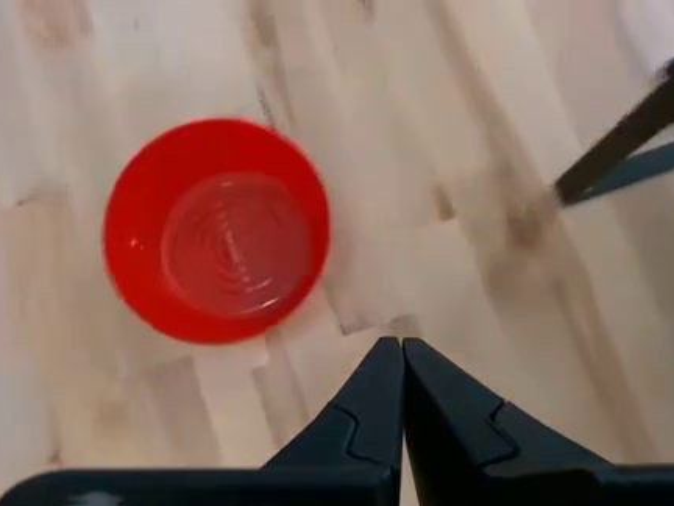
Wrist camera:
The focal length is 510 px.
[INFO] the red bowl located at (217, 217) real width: 115 mm.
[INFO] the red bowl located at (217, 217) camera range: 300 mm.
